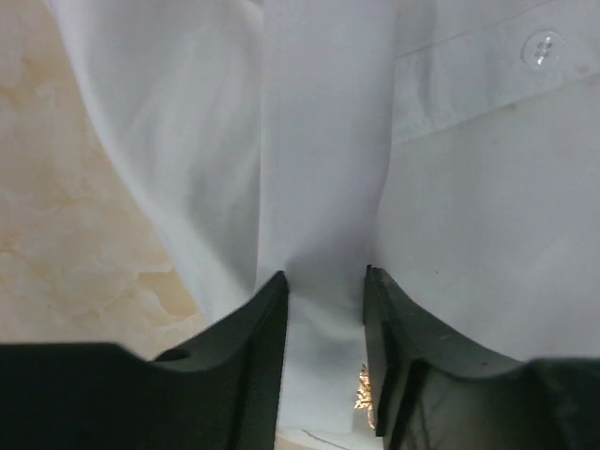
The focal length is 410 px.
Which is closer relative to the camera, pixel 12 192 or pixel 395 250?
pixel 395 250

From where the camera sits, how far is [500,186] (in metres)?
0.143

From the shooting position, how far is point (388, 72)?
13.2 cm

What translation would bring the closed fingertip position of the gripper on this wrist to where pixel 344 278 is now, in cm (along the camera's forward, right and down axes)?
(0.6, 0.6, 0.1)

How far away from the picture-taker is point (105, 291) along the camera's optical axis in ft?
0.688

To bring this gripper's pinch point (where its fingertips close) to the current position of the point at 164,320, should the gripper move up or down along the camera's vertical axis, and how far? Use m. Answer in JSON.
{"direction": "down", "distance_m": 0.028}

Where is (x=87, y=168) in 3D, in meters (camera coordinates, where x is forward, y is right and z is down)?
(0.187, -0.094, -0.025)

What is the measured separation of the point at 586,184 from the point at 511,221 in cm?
2.8

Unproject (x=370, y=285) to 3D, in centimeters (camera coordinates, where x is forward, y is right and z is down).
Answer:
(13.1, 2.3, 2.0)

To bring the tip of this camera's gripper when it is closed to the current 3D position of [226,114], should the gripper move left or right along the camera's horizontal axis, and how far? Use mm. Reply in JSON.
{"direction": "left", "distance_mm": 40}

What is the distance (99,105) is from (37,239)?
8.1 cm

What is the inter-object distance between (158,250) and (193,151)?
5.2 cm

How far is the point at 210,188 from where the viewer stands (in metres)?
0.175

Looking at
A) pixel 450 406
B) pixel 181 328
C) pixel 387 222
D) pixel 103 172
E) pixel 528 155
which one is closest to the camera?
pixel 450 406

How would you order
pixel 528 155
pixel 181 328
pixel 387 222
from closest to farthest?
pixel 528 155
pixel 387 222
pixel 181 328

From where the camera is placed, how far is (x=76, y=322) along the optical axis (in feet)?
0.729

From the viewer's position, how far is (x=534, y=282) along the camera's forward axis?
15.2 centimetres

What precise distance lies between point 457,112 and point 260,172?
3.01 inches

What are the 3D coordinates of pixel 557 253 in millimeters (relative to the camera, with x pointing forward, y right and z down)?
(146, 98, 11)

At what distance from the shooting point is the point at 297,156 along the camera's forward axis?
142 millimetres

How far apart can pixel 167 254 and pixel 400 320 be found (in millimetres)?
130

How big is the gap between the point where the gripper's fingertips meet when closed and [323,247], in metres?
0.011

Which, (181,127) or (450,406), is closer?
(450,406)

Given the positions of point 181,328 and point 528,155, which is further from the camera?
point 181,328

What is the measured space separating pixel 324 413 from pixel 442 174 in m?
0.116

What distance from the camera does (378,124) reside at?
5.44 inches

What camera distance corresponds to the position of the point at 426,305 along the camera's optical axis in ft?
0.548
